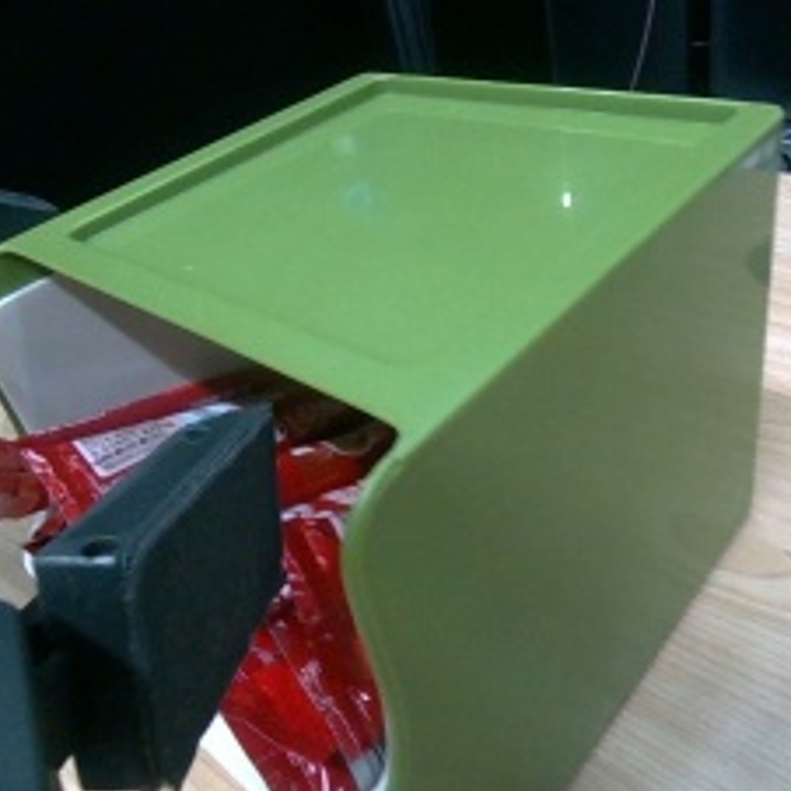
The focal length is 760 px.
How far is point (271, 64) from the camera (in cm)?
125.7
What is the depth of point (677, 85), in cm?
149.6
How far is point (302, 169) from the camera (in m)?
0.194
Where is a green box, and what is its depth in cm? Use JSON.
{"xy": [474, 250], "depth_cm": 14.4}
